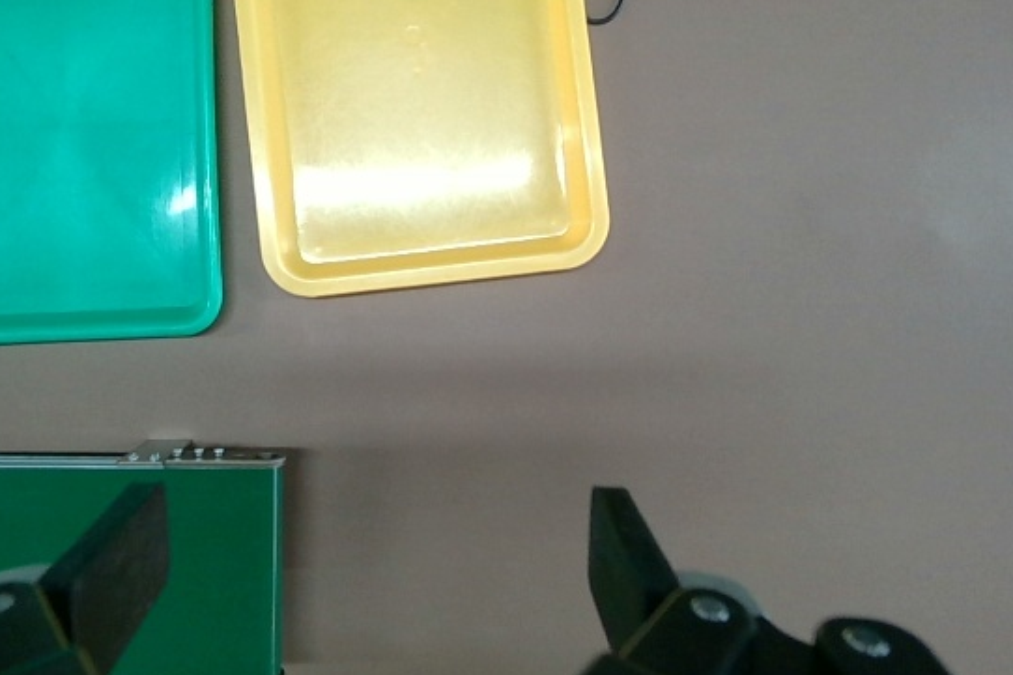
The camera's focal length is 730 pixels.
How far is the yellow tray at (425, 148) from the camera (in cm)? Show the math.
Real span ~ 26.2 cm
Edges: (245, 86), (587, 48)
Span in the image = sqrt((587 - 245)**2 + (86 - 48)**2) = 344 px
Distance = focal length * real span / span in the image = 730 * 26.2 / 344 = 55.6 cm
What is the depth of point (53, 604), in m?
0.112
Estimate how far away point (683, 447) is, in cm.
57.1
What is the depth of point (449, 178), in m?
0.574
